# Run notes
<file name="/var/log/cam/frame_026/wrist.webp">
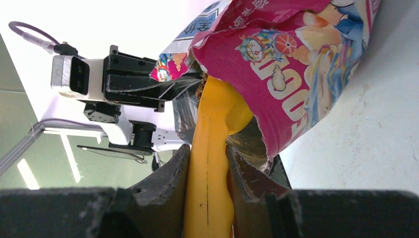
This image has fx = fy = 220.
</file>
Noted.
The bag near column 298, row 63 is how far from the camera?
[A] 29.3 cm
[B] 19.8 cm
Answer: B
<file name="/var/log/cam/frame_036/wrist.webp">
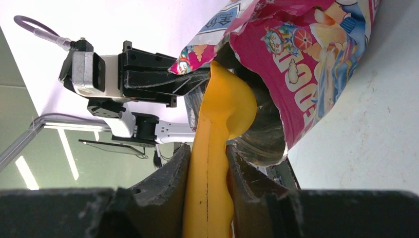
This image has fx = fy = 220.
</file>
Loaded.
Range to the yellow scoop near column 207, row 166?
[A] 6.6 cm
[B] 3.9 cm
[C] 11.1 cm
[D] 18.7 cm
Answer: C
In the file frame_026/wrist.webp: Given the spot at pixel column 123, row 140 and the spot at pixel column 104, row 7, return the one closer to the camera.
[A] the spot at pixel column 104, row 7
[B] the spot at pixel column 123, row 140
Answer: B
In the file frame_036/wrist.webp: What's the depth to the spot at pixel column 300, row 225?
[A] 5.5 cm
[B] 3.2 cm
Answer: B
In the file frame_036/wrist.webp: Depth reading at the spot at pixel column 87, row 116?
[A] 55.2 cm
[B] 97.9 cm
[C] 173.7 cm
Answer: B
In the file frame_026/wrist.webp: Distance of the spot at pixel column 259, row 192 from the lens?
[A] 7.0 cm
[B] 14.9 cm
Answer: A
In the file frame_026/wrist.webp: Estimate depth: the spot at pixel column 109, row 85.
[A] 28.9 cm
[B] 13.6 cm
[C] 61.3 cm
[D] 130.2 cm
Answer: A
